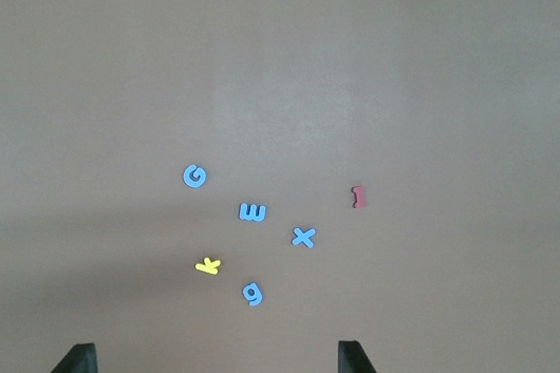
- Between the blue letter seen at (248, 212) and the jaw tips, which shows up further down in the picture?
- The jaw tips
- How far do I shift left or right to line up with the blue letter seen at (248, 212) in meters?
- Right: 0.020m
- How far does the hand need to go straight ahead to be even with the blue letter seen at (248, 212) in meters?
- Approximately 0.439m
